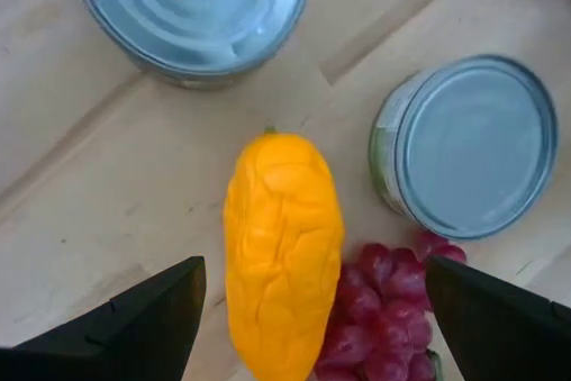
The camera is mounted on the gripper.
Could a parallel gripper set to 66 millimetres close around the tuna can? No
how far apart the tuna can at (469, 146) and the orange pepper at (282, 270)
I need it in mm. No need to be exact. Number only. 105
From this vantage point, how far off is the orange pepper? I need it in mm. No need to be exact. Number only. 141
Say the depth of the tuna can. I need it in mm. No need to be exact. Number only. 168
